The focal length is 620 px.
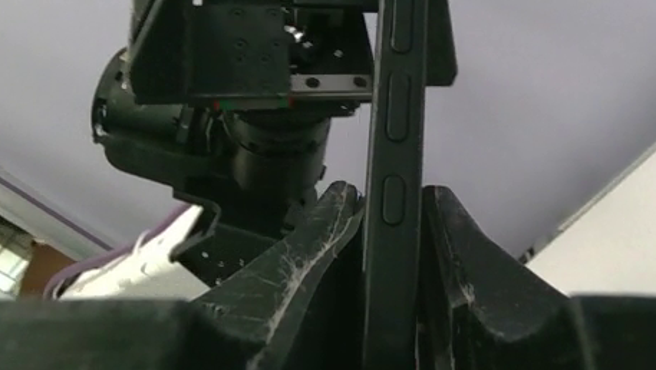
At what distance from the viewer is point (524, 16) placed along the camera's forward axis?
0.628m

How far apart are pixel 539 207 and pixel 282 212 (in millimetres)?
472

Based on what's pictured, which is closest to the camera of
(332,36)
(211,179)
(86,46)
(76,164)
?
(332,36)

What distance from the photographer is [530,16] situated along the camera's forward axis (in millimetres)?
628

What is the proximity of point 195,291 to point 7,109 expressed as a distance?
1.435 feet

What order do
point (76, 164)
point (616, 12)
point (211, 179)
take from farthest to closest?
point (76, 164)
point (616, 12)
point (211, 179)

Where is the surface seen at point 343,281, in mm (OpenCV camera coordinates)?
(3, 14, 95)

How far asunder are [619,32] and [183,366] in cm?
69.9

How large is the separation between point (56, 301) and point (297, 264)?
59 millimetres

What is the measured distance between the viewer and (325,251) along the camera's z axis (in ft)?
0.325

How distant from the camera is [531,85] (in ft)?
2.182

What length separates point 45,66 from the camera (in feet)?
2.276

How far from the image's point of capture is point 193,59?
0.230m

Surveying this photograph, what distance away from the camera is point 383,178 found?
9.7cm

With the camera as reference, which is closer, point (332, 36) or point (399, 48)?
point (399, 48)

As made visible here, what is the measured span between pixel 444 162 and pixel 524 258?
164 millimetres

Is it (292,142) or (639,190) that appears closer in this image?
(292,142)

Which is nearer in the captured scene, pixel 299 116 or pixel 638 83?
pixel 299 116

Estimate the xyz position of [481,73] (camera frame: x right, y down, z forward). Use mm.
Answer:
(170, -123, 662)

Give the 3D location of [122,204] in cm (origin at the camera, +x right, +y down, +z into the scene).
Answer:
(-23.9, 2.0, 77.1)

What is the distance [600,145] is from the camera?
0.693 m

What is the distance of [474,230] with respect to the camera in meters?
0.109

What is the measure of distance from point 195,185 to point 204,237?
37 millimetres
